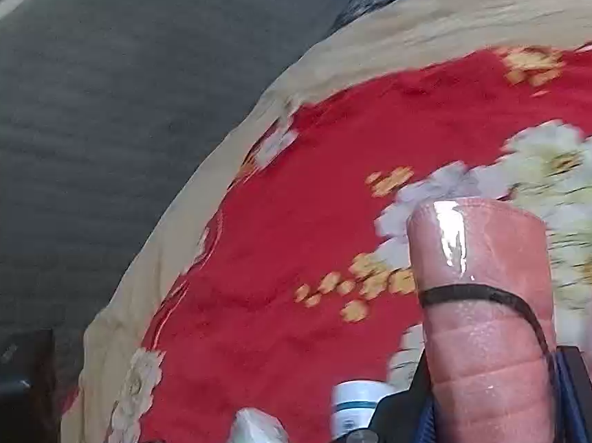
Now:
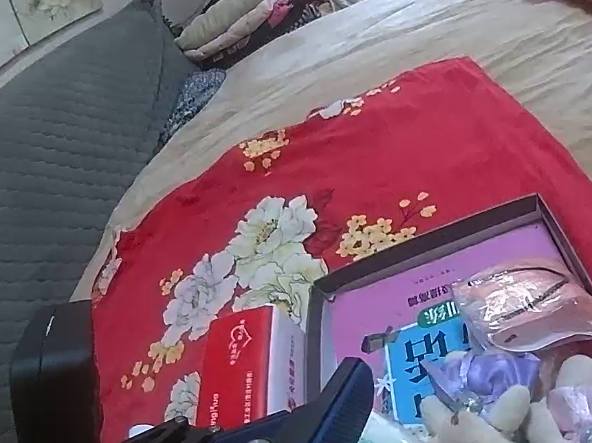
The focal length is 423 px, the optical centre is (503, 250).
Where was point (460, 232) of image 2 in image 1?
out of view
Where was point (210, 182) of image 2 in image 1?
[451, 79]
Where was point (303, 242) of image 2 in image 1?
out of view
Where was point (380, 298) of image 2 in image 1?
out of view
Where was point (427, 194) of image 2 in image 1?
out of view
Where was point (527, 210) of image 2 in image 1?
out of view
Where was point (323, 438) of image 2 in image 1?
on the gripper
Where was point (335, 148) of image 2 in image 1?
out of view
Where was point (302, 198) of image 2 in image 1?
out of view
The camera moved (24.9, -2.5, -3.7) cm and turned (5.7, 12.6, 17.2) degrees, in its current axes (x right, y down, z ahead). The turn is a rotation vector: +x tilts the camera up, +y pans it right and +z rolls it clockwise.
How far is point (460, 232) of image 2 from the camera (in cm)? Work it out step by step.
Same point in image 1: out of view, so can't triangulate
Estimated depth ~ 36.9 cm
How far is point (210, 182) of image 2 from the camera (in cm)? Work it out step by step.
Same point in image 1: (451, 79)
Lens distortion: too large to triangulate
Estimated depth ~ 61.2 cm
